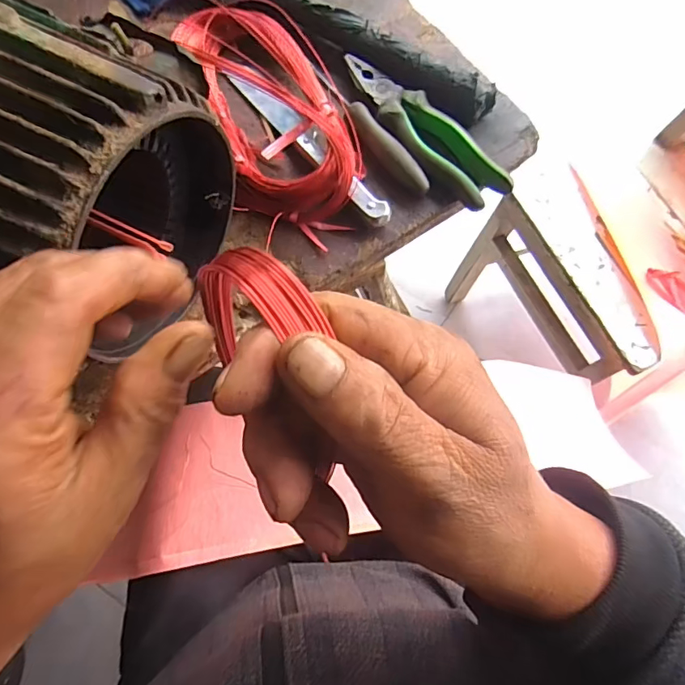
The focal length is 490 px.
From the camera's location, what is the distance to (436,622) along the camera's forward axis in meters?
0.275

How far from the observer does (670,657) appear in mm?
191

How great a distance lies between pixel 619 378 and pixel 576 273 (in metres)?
0.453

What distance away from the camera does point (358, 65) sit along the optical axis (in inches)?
18.12

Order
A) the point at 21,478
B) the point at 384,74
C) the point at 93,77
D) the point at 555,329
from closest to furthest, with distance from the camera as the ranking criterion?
the point at 21,478, the point at 93,77, the point at 384,74, the point at 555,329

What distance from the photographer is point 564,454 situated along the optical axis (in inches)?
26.37

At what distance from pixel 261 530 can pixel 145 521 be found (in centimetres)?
11.3

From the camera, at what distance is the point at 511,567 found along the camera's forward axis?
16.6 centimetres

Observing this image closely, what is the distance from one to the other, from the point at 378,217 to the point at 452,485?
29.5 centimetres

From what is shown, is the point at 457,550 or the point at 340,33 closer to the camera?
the point at 457,550

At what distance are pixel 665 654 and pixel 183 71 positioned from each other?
0.435 metres

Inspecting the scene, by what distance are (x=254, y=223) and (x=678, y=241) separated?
0.641 metres

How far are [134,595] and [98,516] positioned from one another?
37.7 cm

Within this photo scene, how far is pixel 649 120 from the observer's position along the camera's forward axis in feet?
2.722

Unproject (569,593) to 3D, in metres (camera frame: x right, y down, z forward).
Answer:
(0.085, 0.094, 0.183)

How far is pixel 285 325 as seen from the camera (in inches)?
6.15

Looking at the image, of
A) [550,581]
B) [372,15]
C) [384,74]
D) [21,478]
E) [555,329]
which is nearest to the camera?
[21,478]

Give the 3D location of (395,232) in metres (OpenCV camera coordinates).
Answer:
(0.046, -0.094, 0.422)

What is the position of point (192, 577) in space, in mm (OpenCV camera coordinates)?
(-136, 214, 445)

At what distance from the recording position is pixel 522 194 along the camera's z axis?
2.376 feet

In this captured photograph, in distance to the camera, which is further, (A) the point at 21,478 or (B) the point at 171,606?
(B) the point at 171,606

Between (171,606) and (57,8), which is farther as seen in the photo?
(57,8)

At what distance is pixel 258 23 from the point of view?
17.59 inches
